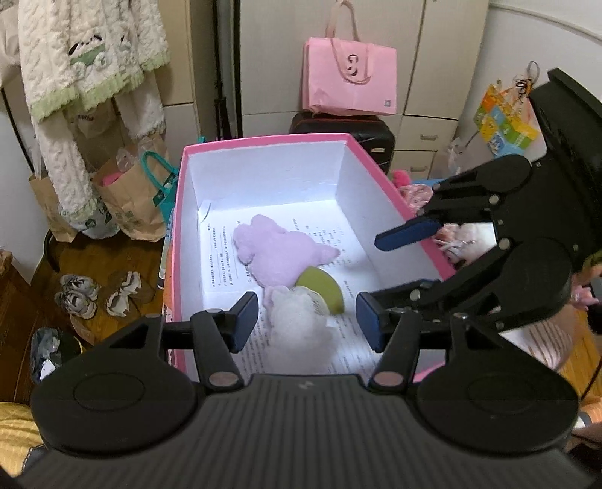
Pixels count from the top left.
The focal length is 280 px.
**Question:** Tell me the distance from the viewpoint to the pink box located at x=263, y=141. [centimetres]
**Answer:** 31.6 cm

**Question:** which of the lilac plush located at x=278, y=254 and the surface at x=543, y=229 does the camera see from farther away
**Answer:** the lilac plush located at x=278, y=254

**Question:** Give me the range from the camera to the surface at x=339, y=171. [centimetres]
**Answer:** 37.3 cm

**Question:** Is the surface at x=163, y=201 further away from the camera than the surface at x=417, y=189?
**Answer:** yes

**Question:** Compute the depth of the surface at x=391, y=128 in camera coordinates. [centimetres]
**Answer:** 113.8 cm

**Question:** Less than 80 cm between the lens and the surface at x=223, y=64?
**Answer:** no

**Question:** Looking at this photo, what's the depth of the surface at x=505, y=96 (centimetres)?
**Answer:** 74.9 cm

